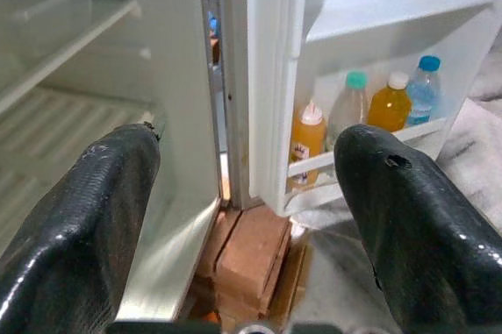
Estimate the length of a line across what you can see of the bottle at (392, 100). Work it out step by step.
Actual span ≈ 6.5 cm
Edge pixels: (374, 95), (411, 106)
Apparent span = √((411 - 374)² + (106 - 95)²) = 39 px
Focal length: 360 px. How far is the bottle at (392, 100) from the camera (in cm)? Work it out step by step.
Distance = focal length · actual span / apparent span = 360 · 6.5 / 39 = 60.0 cm
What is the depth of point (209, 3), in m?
0.450
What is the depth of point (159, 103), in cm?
57.0
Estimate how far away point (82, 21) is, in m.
0.385
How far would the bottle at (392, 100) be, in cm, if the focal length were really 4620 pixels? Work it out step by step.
Distance = focal length · actual span / apparent span = 4620 · 6.5 / 39 = 770.0 cm
